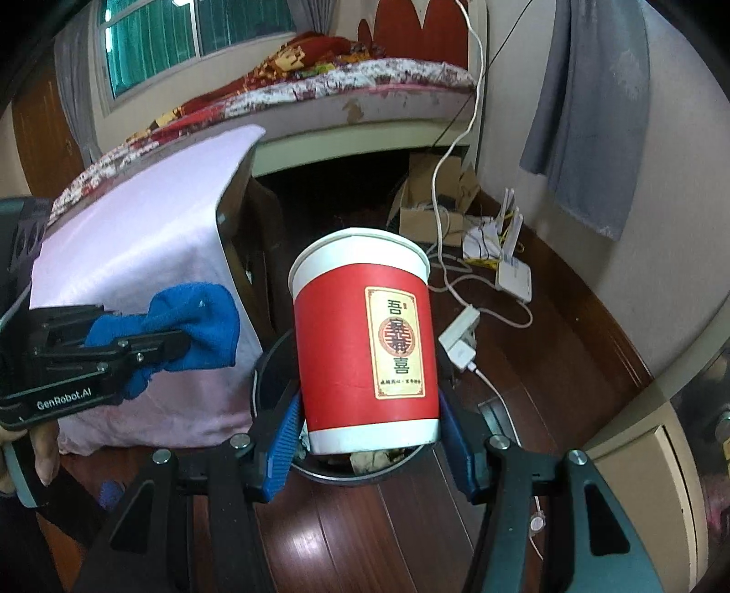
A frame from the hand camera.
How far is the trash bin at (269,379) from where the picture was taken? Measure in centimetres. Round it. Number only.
35
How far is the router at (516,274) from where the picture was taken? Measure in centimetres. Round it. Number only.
70
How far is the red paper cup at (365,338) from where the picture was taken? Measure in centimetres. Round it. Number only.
9
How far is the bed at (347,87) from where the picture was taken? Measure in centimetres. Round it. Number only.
60
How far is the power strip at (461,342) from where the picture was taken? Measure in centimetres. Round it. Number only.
56
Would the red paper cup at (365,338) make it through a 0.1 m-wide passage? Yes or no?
Yes
